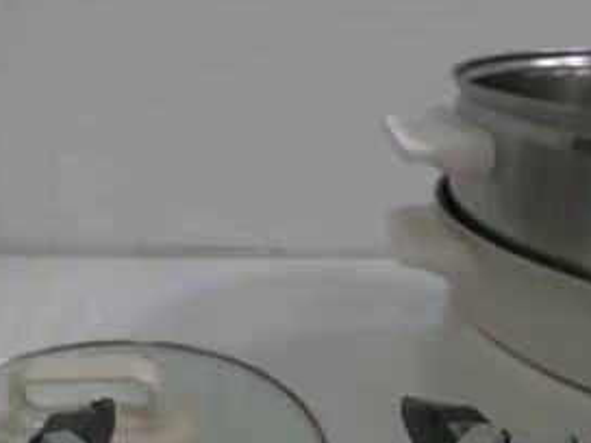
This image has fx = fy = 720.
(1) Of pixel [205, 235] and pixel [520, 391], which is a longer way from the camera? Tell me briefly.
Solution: Pixel [205, 235] is further away.
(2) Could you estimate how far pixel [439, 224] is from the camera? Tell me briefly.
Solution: Pixel [439, 224] sits about 41.0 cm away.
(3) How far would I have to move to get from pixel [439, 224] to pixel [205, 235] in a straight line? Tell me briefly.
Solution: Estimated: 36.9 cm.
